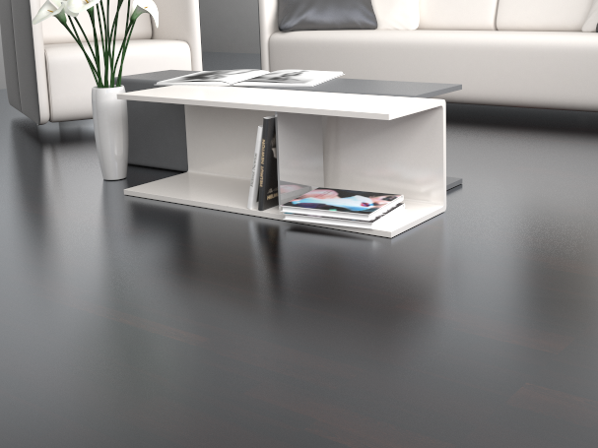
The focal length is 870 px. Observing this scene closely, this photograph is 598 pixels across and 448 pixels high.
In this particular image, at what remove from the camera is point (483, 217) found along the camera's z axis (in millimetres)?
2324

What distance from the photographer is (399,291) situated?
1811 millimetres

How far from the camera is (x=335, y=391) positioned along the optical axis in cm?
140

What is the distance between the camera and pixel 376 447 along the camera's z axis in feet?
4.05

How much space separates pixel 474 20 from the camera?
4426mm

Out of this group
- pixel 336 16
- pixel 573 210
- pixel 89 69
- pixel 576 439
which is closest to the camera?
pixel 576 439

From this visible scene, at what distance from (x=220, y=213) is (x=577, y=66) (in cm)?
191

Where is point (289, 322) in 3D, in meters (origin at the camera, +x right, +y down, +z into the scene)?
(-0.02, 0.19, 1.68)

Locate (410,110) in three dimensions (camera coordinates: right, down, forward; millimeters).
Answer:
(282, -286, 2170)

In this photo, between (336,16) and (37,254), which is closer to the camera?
(37,254)

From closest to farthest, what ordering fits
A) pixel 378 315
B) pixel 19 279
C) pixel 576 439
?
pixel 576 439
pixel 378 315
pixel 19 279

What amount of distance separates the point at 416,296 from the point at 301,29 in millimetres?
3015

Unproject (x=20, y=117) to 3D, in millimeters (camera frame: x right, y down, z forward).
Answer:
(-1396, -539, 4446)

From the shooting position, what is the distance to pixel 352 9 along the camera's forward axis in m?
4.55

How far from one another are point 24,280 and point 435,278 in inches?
35.9

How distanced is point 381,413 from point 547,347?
368 millimetres

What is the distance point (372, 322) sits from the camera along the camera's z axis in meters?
1.66

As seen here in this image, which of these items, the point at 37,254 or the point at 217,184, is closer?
the point at 37,254

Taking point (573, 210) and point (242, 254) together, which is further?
point (573, 210)

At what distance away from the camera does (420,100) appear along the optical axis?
2294mm

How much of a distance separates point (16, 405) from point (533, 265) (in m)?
1.10

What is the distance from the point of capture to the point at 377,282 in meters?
1.87

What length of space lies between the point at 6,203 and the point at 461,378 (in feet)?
5.73
